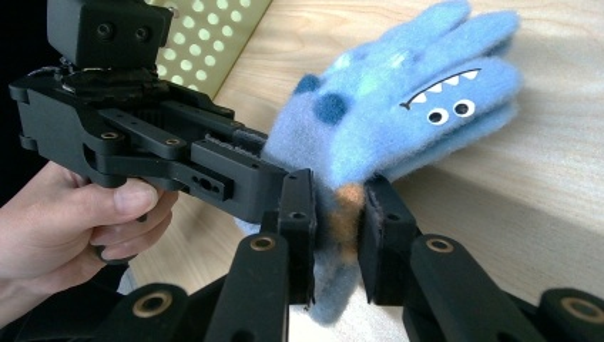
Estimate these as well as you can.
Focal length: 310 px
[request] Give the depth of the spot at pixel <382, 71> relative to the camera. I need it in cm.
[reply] 9
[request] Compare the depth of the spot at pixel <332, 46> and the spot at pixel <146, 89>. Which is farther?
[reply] spot at pixel <332, 46>
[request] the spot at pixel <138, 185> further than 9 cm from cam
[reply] Yes
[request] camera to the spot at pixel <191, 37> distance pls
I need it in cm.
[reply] 25
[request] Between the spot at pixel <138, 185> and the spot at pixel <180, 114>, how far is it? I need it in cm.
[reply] 4
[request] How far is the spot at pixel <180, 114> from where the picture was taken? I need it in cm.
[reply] 16
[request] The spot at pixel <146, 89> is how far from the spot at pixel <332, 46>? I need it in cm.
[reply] 12
